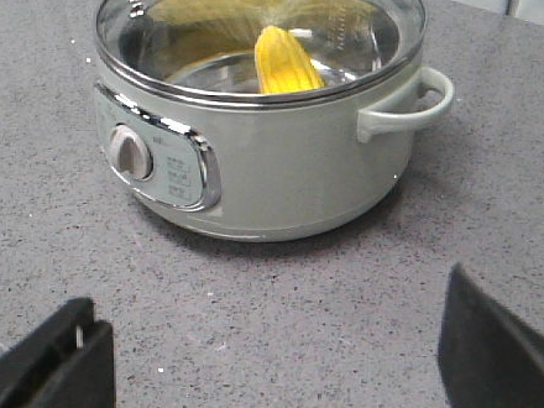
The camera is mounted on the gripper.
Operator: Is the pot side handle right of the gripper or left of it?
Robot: right
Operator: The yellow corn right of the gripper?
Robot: Yes.
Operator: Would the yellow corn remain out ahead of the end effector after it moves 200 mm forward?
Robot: Yes.
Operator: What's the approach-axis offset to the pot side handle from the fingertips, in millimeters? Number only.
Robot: 263
